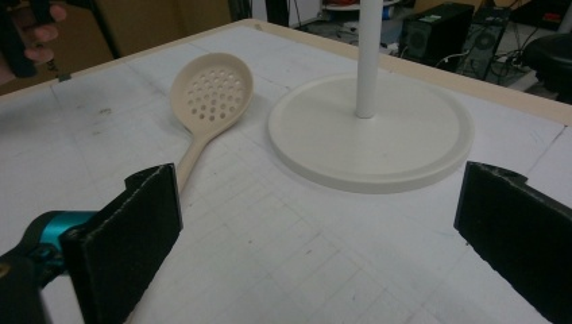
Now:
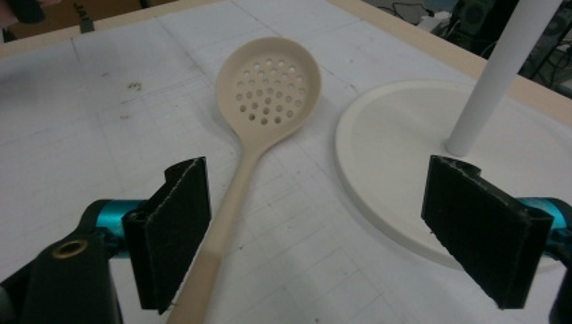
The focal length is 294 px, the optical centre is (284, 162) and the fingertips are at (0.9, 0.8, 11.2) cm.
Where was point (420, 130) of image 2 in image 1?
[337, 107]
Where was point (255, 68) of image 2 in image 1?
[202, 79]
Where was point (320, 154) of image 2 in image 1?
[258, 135]
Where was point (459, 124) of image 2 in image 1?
[358, 93]
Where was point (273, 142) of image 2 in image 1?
[218, 130]
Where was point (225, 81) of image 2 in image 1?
[178, 93]
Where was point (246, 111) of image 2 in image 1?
[196, 112]
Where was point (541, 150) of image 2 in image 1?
[428, 105]
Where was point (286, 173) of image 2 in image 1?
[230, 151]
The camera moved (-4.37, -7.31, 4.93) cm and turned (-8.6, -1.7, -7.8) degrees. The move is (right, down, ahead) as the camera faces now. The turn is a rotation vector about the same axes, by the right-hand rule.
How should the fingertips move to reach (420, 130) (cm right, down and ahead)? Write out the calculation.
Same point in image 1: (337, 107)
Lens distortion: small
With the camera's turn undone = (337, 107) rotated by (8.6, 1.7, 7.8) degrees = (359, 68)
Parallax in y = 68 - 130 = -62 px
Pixels from centre = 68 - 162 = -94 px
Depth = (focal length × move down - pixels from centre × move ahead) / parallax = (294 × (-7.31) - (-94) × 4.93) / (-62) = (-2149.14 - (-463.42)) / (-62) = -1685.72 / (-62) = 27.2 cm
Right of the camera = (x - centre x) × depth / focal length = (420 - 284) × 27.2 / 294 = 12.6 cm
Down from the camera = (y - centre y) × depth / focal length = (130 - 162) × 27.2 / 294 = -3.0 cm
From the fingertips = (right, down, depth) - fingertips = (12.6, -3.0, 27.2) - (0.9, 0.8, 11.2) = (11.7, -3.8, 16.0) cm
Is that point where the fingertips would close? no
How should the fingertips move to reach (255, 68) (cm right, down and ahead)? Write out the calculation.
Same point in image 1: (202, 79)
Lens distortion: small
With the camera's turn undone = (202, 79) rotated by (8.6, 1.7, 7.8) degrees = (222, 19)
Parallax in y = 19 - 68 = -49 px
Pixels from centre = 19 - 162 = -143 px
Depth = (focal length × move down - pixels from centre × move ahead) / parallax = (294 × (-7.31) - (-143) × 4.93) / (-49) = (-2149.14 - (-704.99)) / (-49) = -1444.15 / (-49) = 29.5 cm
Right of the camera = (x - centre x) × depth / focal length = (255 - 284) × 29.5 / 294 = -2.9 cm
Down from the camera = (y - centre y) × depth / focal length = (68 - 162) × 29.5 / 294 = -9.4 cm
From the fingertips = (right, down, depth) - fingertips = (-2.9, -9.4, 29.5) - (0.9, 0.8, 11.2) = (-3.8, -10.2, 18.3) cm
Is that point where the fingertips would close? no
